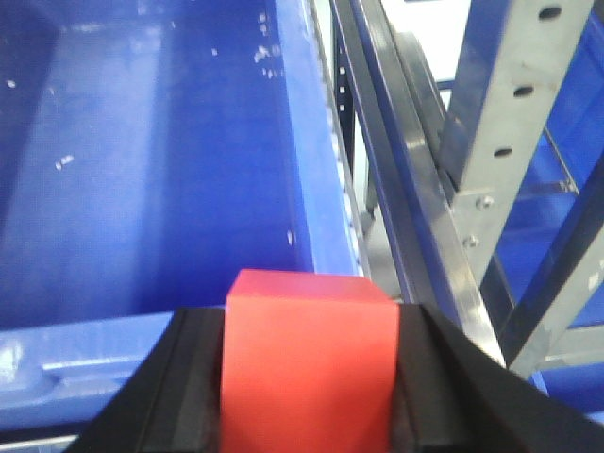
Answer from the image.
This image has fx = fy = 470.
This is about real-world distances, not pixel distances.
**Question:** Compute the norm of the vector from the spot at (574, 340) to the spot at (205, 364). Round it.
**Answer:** Estimated: 56cm.

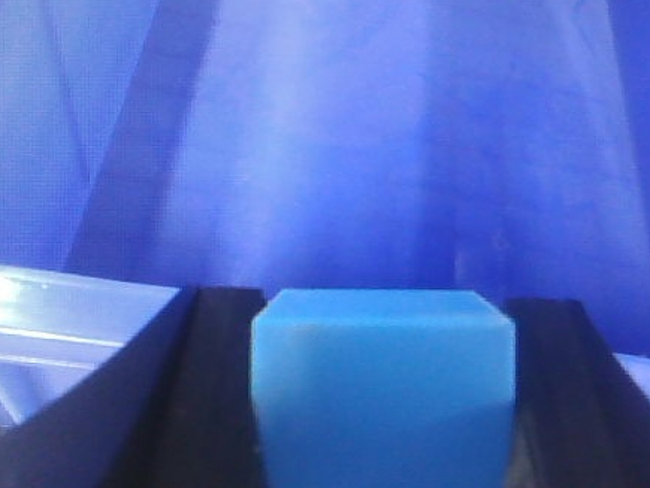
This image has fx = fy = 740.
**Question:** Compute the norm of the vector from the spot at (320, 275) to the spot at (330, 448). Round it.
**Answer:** Estimated: 28cm.

